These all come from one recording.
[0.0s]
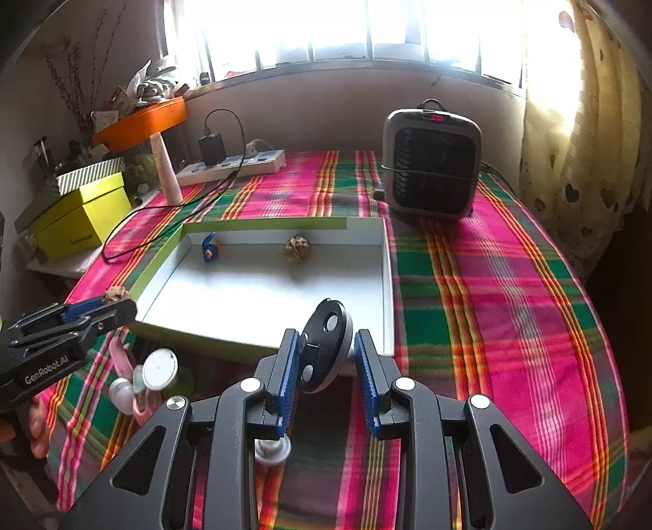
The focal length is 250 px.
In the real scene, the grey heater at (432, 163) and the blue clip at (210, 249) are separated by 26.4 centimetres, point to point.
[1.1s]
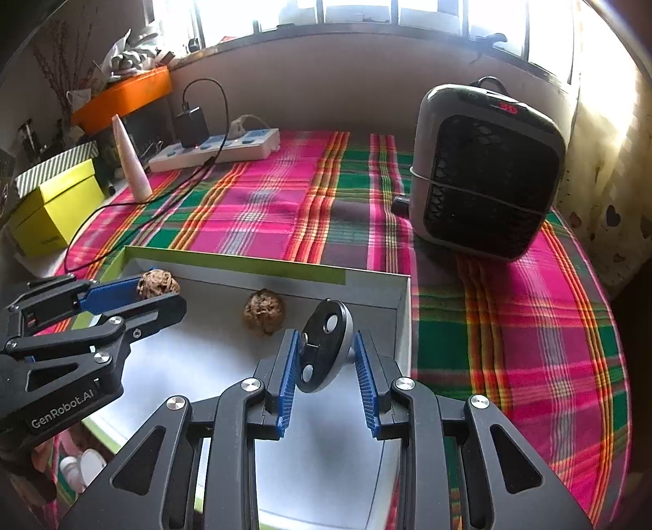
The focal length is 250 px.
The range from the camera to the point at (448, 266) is 18.5 centimetres.
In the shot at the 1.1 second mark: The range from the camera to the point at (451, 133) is 12.6 centimetres.
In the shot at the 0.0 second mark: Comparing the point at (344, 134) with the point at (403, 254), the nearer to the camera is the point at (403, 254).
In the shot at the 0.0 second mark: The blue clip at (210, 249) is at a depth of 25.6 centimetres.
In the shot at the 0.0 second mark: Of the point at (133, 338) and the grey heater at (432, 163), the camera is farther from the grey heater at (432, 163).
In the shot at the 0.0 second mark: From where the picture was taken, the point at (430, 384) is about 15.4 centimetres away.
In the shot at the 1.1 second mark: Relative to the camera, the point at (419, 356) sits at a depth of 14.3 centimetres.
